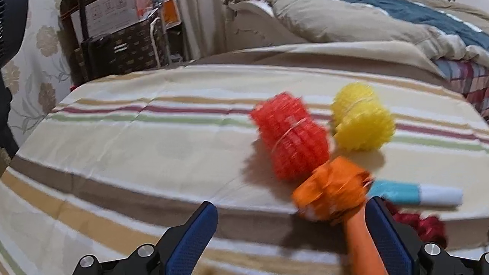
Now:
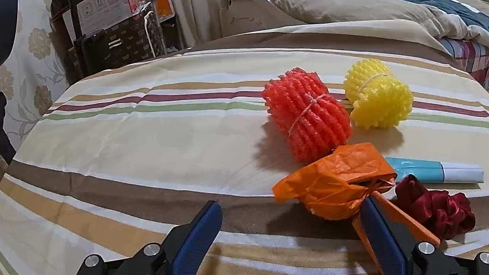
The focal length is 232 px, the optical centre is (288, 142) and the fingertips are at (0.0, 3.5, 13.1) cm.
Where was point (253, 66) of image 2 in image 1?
[249, 83]
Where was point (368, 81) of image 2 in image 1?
[353, 105]
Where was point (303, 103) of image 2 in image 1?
[285, 125]
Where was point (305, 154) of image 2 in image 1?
[284, 173]
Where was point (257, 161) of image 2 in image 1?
[244, 176]
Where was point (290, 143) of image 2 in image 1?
[273, 162]
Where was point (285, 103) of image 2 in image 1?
[269, 124]
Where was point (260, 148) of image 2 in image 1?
[248, 164]
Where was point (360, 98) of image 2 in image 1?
[343, 122]
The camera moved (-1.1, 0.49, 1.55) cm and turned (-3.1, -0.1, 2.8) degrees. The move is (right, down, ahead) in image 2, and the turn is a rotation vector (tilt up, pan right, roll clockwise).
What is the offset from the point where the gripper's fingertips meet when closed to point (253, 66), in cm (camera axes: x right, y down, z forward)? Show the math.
In image 1: (249, 83)
Lens distortion: small
Without the rotation = (249, 83) rotated by (3.1, 0.1, -2.8) degrees = (246, 71)
Disparity in x = 246 - 253 = -7 px, too small to triangulate
Estimated depth: about 28.4 cm
Right of the camera: about -4.6 cm
Down from the camera: about -9.9 cm
Offset = (right, down, depth) - fingertips = (-4.6, -9.9, 28.4) - (0.0, 3.5, 13.1) = (-4.6, -13.4, 15.3) cm
Would closing now pinch that exact spot? no
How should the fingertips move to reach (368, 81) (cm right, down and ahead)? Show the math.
In image 1: (353, 105)
Lens distortion: too large to triangulate
Estimated depth: about 18.4 cm
Right of the camera: about 6.8 cm
Down from the camera: about -5.2 cm
Offset = (right, down, depth) - fingertips = (6.8, -5.2, 18.4) - (0.0, 3.5, 13.1) = (6.8, -8.7, 5.3) cm
Would closing now pinch that exact spot? no
